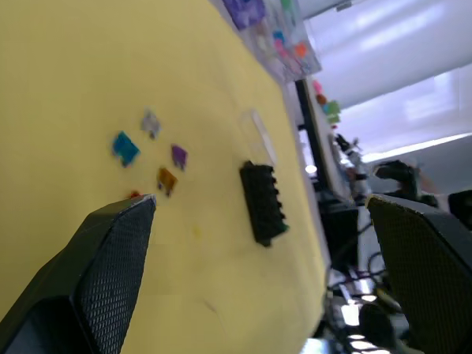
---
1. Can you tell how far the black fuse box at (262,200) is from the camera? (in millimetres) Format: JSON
{"answer_mm": 372}
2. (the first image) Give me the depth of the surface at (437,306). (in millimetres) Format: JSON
{"answer_mm": 69}
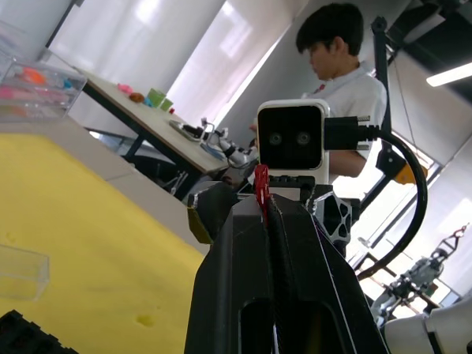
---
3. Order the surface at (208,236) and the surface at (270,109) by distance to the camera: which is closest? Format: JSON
{"answer": "surface at (208,236)"}
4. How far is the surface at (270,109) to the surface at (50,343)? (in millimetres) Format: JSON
{"answer_mm": 213}
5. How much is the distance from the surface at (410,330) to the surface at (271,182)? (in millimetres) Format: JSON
{"answer_mm": 243}
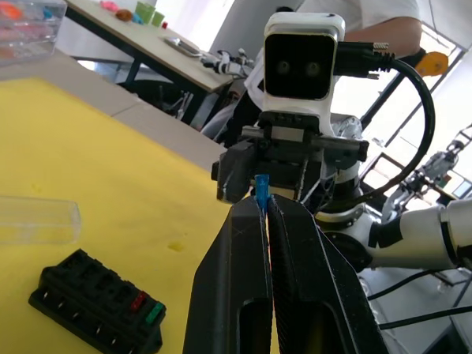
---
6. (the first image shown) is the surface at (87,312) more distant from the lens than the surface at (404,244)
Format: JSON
{"answer": false}
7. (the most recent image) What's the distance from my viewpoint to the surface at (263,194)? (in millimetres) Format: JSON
{"answer_mm": 95}
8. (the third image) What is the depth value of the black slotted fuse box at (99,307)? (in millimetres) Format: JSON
{"answer_mm": 215}
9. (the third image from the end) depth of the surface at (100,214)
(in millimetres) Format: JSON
{"answer_mm": 76}
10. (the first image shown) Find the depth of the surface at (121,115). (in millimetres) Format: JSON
{"answer_mm": 199}
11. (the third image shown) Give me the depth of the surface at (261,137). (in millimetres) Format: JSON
{"answer_mm": 207}
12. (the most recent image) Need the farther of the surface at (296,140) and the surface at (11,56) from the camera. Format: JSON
{"answer": "surface at (11,56)"}
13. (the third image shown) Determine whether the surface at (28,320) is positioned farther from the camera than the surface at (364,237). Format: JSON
{"answer": false}
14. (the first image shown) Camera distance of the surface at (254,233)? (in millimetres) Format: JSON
{"answer_mm": 361}
